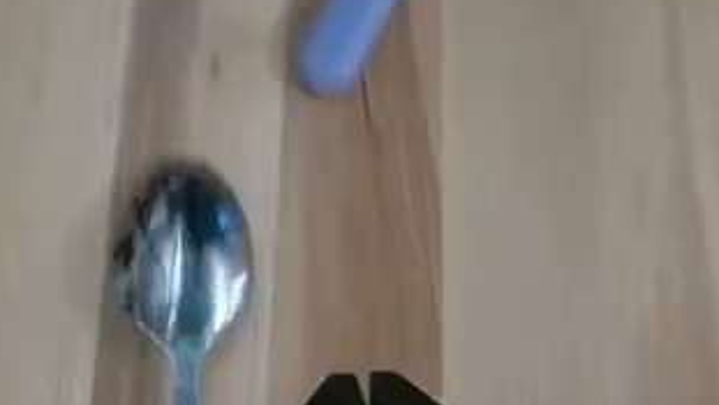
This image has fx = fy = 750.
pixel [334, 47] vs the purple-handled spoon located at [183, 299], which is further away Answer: Pixel [334, 47], by depth.
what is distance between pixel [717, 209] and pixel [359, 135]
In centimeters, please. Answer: Estimated: 9.6 centimeters.
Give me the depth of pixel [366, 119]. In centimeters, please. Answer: That's 20.1 centimeters.
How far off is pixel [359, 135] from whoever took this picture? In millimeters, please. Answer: Around 200 millimeters.
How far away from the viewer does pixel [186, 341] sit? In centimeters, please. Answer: Looks like 17.6 centimeters.
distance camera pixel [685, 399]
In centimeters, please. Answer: Maybe 18.8 centimeters.
